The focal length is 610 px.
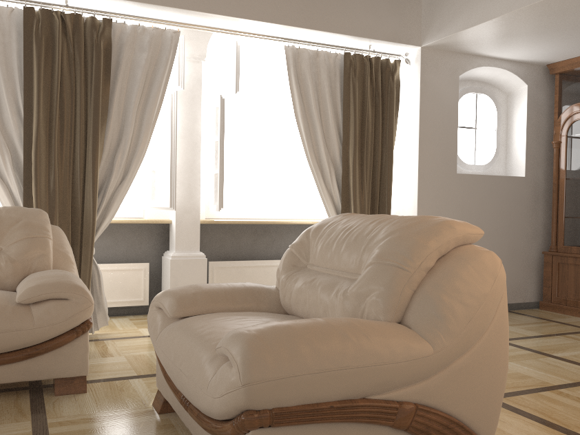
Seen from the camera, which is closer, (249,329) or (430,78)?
(249,329)

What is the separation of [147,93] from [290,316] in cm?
253

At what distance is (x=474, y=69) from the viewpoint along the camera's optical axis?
5456 mm

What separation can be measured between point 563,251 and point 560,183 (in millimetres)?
628

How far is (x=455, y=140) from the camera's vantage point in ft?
17.5

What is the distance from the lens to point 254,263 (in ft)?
17.8

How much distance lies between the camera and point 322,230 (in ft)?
8.95

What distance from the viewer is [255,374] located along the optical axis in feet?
5.50

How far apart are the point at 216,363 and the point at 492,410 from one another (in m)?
0.94

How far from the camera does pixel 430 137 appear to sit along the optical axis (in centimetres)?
522

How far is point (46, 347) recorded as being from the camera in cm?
290

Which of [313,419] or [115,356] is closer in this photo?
[313,419]

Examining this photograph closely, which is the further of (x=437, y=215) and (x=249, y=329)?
(x=437, y=215)

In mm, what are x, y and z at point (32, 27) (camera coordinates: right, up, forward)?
(-1680, 1244, 4055)

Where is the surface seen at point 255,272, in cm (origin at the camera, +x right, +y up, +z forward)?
(-31, -49, 545)

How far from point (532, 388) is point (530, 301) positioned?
2793 mm

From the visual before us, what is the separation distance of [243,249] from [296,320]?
142 inches

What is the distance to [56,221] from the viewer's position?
4073mm

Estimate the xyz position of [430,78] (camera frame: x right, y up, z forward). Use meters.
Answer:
(1.21, 1.19, 5.21)

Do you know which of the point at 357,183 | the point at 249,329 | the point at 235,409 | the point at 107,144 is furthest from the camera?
the point at 357,183

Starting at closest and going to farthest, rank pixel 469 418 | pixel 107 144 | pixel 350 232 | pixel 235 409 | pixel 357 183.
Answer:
pixel 235 409 → pixel 469 418 → pixel 350 232 → pixel 107 144 → pixel 357 183

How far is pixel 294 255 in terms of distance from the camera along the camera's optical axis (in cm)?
277

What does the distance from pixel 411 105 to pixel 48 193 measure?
3.02m
